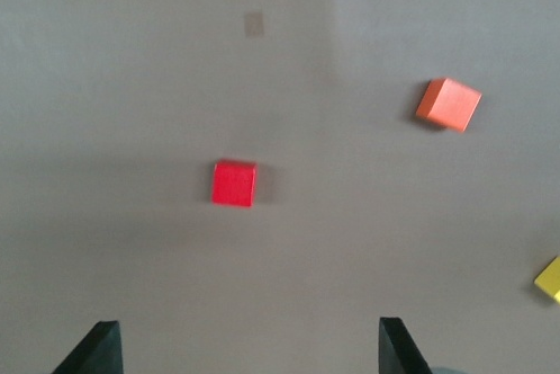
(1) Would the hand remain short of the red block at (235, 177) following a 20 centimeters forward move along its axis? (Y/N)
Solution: Y.
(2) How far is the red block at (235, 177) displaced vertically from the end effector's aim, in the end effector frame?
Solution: Shift 1.3 centimeters up to line up.
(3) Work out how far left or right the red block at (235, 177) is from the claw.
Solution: I'd say 4.4 centimeters to the left.
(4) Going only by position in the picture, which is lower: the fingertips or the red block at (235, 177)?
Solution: The fingertips are lower in the picture.
